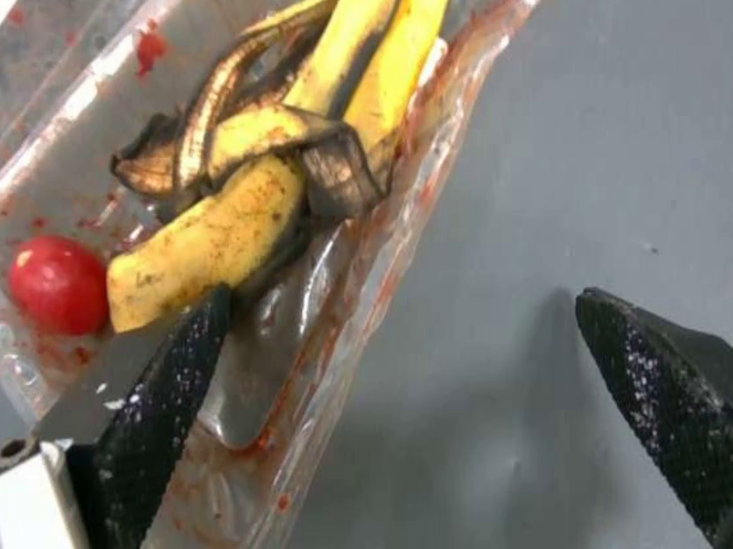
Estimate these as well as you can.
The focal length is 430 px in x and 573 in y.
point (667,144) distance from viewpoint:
14.7 centimetres
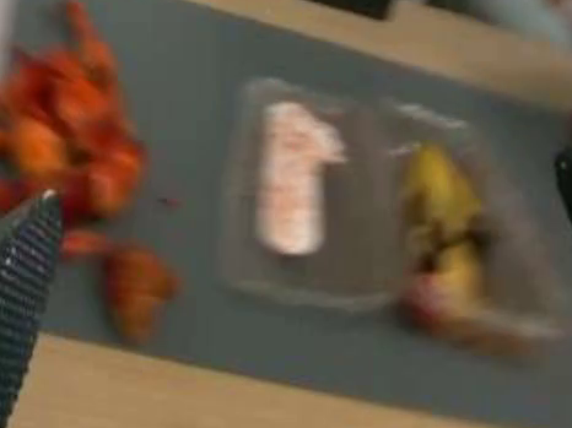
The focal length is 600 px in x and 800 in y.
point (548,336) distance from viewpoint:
38.8 centimetres
